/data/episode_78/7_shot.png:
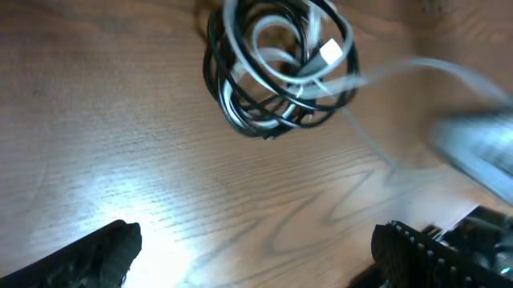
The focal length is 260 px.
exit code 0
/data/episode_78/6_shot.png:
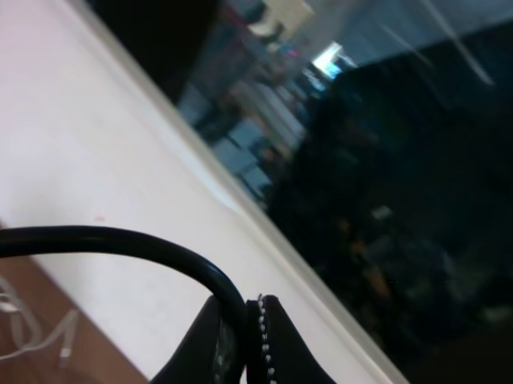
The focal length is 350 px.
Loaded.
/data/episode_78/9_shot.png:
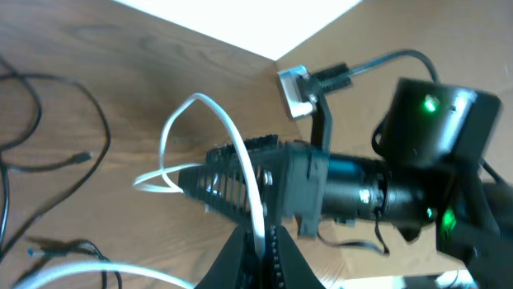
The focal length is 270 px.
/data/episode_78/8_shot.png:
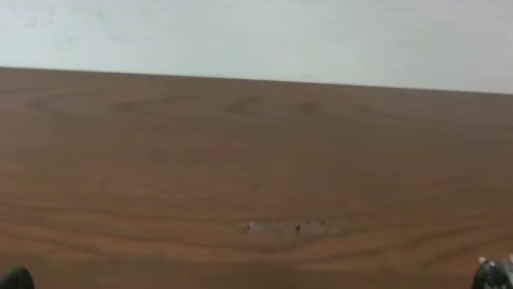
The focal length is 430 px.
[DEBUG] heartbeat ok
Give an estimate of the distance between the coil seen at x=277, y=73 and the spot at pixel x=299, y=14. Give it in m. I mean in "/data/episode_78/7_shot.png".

About 0.060 meters.

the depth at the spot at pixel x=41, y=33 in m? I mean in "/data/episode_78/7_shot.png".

Around 0.146 meters.

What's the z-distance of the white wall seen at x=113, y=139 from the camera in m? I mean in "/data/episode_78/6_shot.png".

It's roughly 0.542 meters from the lens.

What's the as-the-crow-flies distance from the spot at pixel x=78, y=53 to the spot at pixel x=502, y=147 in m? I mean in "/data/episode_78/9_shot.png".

I'd say 0.919 meters.

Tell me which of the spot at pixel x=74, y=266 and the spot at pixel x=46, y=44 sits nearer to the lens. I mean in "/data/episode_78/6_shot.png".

the spot at pixel x=46, y=44

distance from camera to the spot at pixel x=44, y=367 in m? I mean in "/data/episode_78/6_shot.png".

That's 0.521 meters.

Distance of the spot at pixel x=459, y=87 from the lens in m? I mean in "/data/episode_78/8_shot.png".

Maybe 0.622 meters.

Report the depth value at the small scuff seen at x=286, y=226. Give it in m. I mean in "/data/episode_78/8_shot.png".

It's about 0.355 meters away.

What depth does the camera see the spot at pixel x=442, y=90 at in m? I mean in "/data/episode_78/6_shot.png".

Approximately 1.891 meters.

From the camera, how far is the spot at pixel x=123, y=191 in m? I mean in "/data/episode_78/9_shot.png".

The camera is 0.427 meters from the spot at pixel x=123, y=191.

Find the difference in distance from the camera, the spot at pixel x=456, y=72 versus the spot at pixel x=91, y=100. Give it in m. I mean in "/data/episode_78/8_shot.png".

0.091 meters behind.

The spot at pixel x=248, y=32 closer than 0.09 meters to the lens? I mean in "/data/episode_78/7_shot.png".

Nope.

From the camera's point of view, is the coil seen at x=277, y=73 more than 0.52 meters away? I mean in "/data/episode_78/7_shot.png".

Nope.

